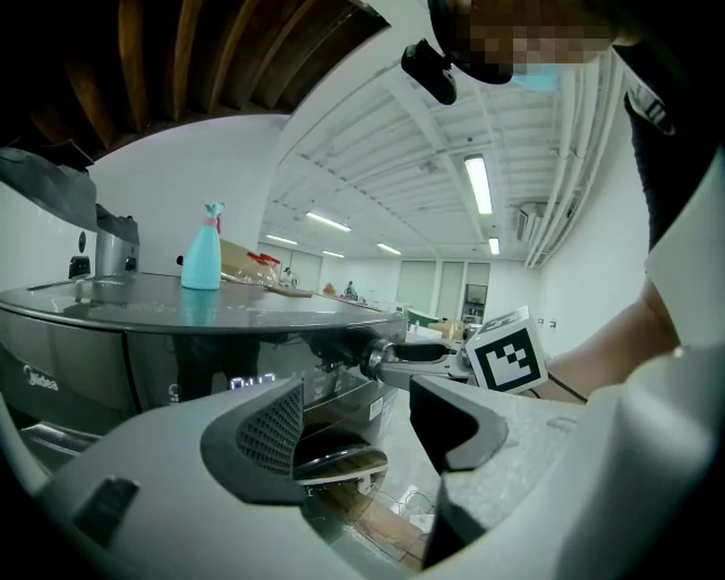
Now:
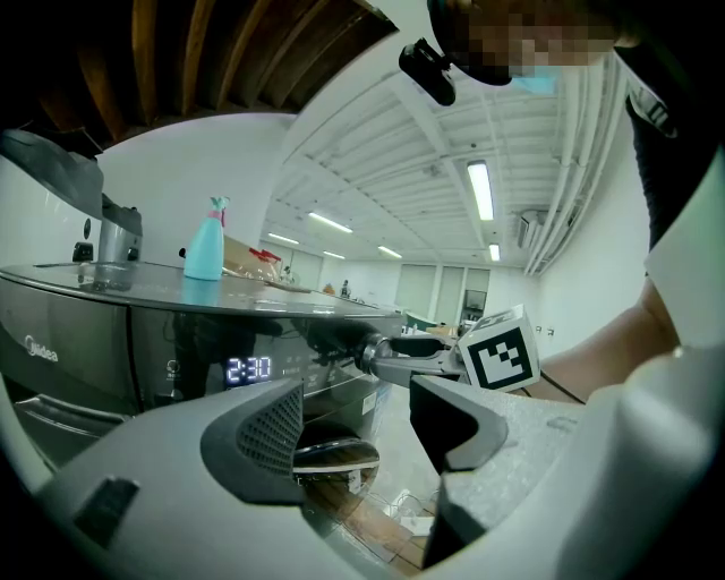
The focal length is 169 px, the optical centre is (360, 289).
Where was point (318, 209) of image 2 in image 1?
[316, 208]
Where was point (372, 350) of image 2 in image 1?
[377, 356]
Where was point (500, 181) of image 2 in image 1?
[497, 175]
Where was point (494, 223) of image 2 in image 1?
[493, 217]
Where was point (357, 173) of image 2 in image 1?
[353, 172]
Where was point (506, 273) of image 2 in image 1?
[507, 266]
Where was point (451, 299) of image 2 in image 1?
[452, 294]
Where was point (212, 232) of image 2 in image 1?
[208, 240]
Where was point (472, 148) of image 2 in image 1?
[469, 143]
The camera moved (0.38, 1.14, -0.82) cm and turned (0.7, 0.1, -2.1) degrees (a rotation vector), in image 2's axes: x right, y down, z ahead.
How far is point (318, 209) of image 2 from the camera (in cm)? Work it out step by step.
Match in image 1: (316, 208)
Lens distortion: small
With the camera's turn undone = (316, 208) rotated by (-0.7, -0.1, 2.1) degrees = (319, 209)
Parallax in x = 319 - 318 = 1 px, too small to triangulate
Depth by eye: about 405.6 cm
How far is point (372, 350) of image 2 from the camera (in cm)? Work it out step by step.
Match in image 1: (377, 356)
Lens distortion: small
With the camera's turn undone = (377, 356) rotated by (-0.7, -0.1, 2.1) degrees = (374, 359)
Parallax in y = 359 - 350 = 9 px, too small to triangulate
Depth by eye: about 22.7 cm
